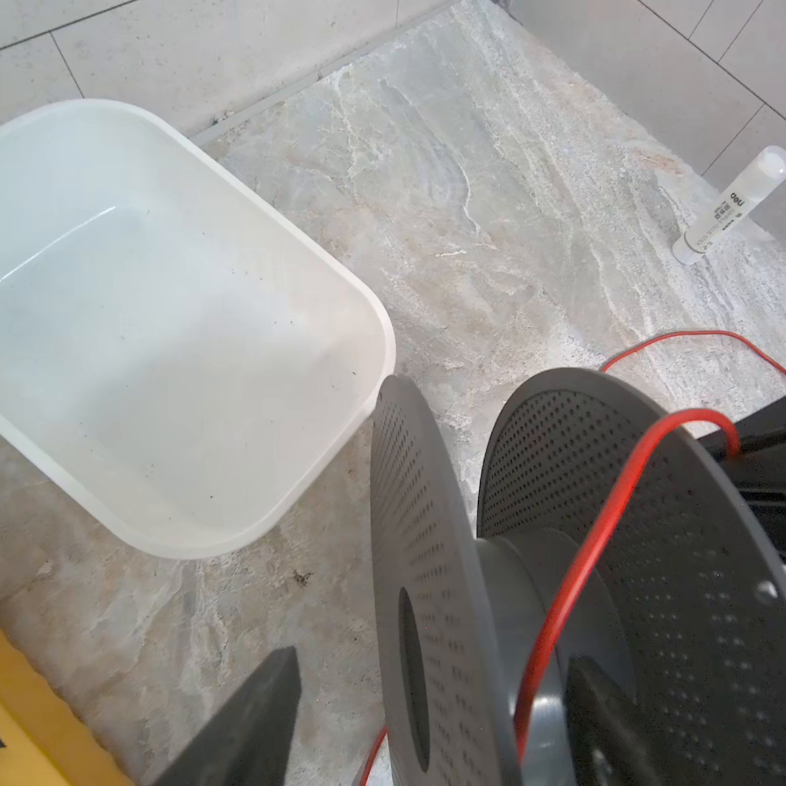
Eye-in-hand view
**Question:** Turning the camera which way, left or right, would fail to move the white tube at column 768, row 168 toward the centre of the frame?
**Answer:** left

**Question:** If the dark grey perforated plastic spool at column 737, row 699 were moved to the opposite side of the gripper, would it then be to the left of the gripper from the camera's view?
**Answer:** yes

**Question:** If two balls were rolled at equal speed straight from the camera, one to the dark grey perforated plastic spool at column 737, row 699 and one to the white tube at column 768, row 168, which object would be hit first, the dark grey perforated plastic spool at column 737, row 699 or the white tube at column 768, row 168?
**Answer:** the dark grey perforated plastic spool

